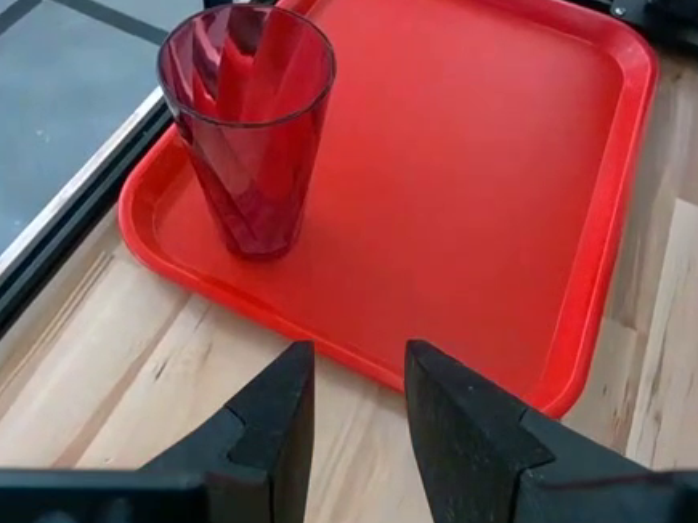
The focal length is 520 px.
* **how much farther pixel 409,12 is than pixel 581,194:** 4in
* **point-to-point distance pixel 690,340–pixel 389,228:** 9in
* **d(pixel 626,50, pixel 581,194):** 7in
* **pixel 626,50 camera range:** 21in
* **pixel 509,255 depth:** 16in
